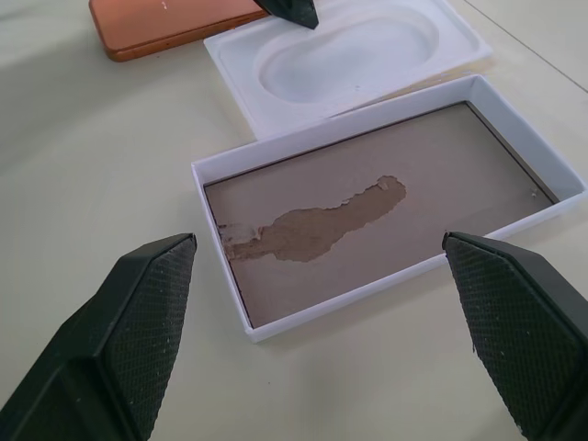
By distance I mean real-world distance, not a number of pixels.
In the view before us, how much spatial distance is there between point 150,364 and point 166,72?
24.5 centimetres

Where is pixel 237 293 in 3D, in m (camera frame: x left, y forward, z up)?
(0.024, 0.171, -0.035)

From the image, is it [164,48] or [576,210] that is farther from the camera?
[164,48]

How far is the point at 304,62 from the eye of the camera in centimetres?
26.4

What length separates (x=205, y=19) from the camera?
10.67 inches

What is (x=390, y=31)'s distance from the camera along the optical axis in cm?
28.1

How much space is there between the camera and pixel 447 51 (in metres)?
0.266

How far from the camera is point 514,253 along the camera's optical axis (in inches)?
3.02

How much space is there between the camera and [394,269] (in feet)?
0.592

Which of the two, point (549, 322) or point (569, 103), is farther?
point (569, 103)

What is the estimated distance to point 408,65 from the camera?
10.28 inches

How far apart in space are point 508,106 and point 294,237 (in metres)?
0.153

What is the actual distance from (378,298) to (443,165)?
94 mm

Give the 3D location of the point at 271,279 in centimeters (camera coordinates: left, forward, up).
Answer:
(0.9, 18.0, -2.9)

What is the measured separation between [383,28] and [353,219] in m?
0.178

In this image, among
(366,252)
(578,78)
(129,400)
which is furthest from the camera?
(578,78)

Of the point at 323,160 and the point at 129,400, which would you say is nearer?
the point at 129,400

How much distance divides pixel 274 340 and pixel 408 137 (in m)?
0.147

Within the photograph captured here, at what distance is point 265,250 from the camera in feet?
0.620

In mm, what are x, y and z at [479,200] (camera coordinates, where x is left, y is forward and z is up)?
(-106, 200, 11)

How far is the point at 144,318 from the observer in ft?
0.224

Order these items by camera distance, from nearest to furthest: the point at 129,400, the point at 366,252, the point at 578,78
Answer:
the point at 129,400, the point at 366,252, the point at 578,78
